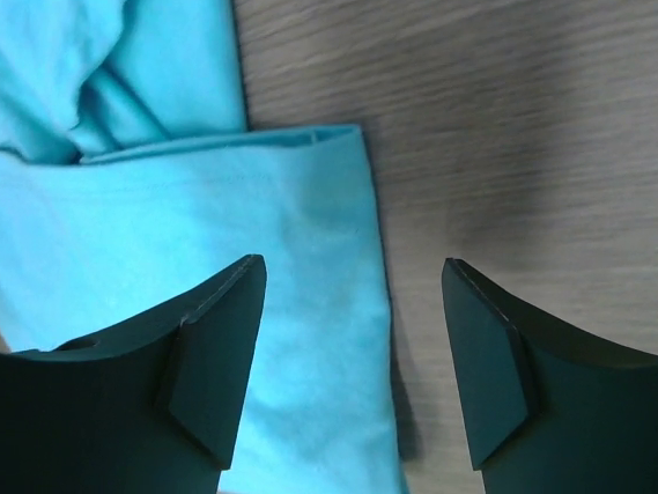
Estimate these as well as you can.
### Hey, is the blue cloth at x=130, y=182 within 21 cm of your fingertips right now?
Yes.

